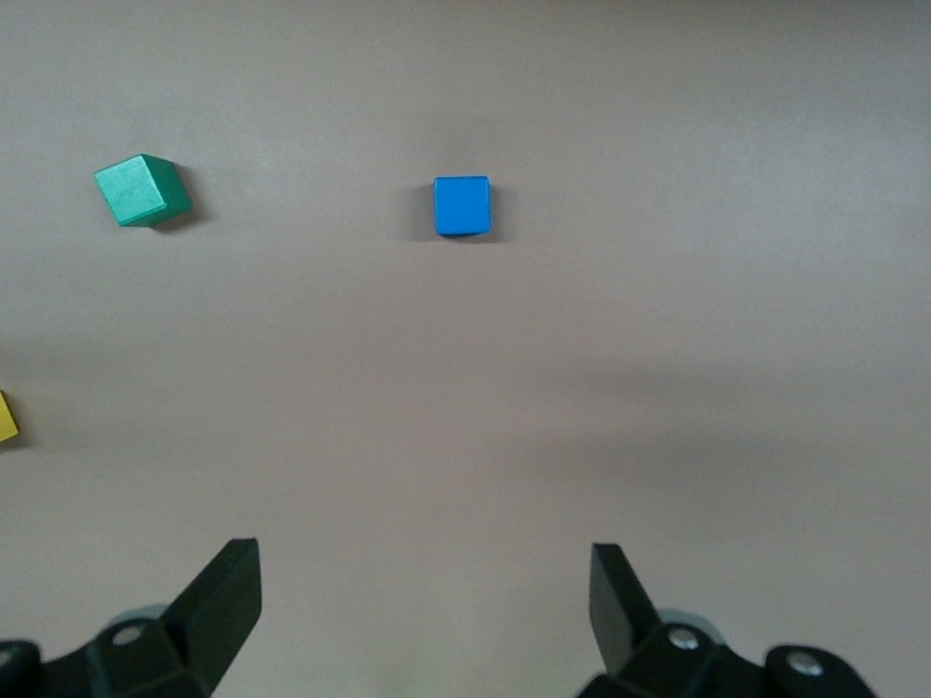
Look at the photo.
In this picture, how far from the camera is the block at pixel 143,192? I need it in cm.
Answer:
49.0
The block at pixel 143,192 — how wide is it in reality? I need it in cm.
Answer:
6.5
